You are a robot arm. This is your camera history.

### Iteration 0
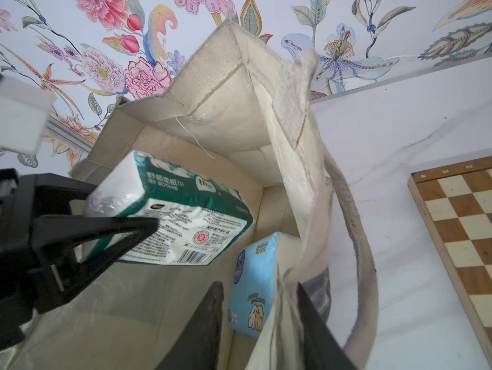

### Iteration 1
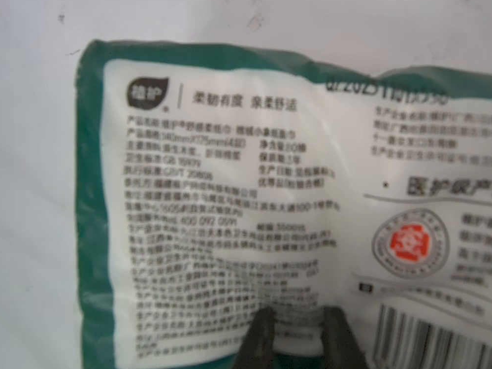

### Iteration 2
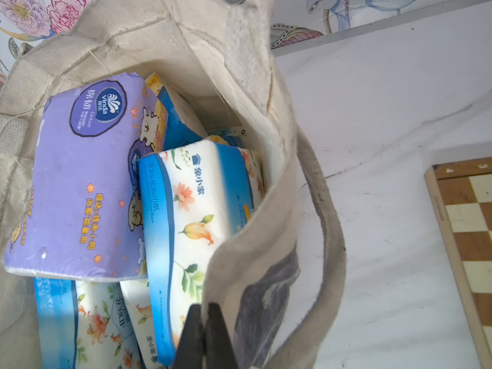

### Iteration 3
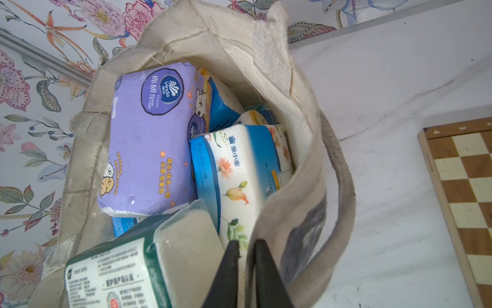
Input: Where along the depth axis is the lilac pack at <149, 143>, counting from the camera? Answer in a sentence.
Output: The estimated depth of the lilac pack at <149, 143> from the camera is 17.8 centimetres.
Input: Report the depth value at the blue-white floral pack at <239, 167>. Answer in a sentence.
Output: The blue-white floral pack at <239, 167> sits 15.1 centimetres from the camera.
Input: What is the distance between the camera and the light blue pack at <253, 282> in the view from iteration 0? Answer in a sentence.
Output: The depth at the light blue pack at <253, 282> in the view from iteration 0 is 25.4 centimetres.
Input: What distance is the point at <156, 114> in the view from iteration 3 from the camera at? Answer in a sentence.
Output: From where the picture was taken, the point at <156, 114> in the view from iteration 3 is about 18.1 centimetres away.
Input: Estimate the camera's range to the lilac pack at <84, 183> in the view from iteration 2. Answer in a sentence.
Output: Along the camera's viewing axis, the lilac pack at <84, 183> in the view from iteration 2 is 14.5 centimetres out.
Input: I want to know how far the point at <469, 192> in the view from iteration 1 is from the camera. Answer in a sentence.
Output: The depth of the point at <469, 192> in the view from iteration 1 is 6.5 centimetres.
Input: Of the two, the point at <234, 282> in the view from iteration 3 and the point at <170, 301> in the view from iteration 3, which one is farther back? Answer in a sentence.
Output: Between the point at <234, 282> in the view from iteration 3 and the point at <170, 301> in the view from iteration 3, the object deeper in the scene is the point at <170, 301> in the view from iteration 3.
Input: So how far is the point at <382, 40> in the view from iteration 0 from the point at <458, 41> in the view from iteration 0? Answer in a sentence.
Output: A string stretched from the point at <382, 40> in the view from iteration 0 to the point at <458, 41> in the view from iteration 0 would measure 13.5 centimetres.
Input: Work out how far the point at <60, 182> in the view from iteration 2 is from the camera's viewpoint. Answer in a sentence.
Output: The distance from the camera to the point at <60, 182> in the view from iteration 2 is 14.7 centimetres.
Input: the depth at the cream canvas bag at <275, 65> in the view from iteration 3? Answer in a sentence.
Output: From where the picture was taken, the cream canvas bag at <275, 65> in the view from iteration 3 is about 13.0 centimetres away.
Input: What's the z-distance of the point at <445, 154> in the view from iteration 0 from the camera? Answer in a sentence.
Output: Seen from the camera, the point at <445, 154> in the view from iteration 0 lies at a depth of 30.5 centimetres.
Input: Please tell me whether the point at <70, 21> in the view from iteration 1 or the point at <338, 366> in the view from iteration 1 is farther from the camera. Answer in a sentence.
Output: Seen from the camera, of the point at <70, 21> in the view from iteration 1 and the point at <338, 366> in the view from iteration 1 the further one is the point at <70, 21> in the view from iteration 1.
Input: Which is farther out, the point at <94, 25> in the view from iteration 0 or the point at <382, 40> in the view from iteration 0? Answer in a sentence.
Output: From the camera's viewpoint, the farther of the point at <94, 25> in the view from iteration 0 and the point at <382, 40> in the view from iteration 0 is the point at <94, 25> in the view from iteration 0.
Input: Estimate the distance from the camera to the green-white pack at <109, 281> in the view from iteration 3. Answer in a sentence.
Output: Measured from the camera, the green-white pack at <109, 281> in the view from iteration 3 is 13.8 centimetres away.
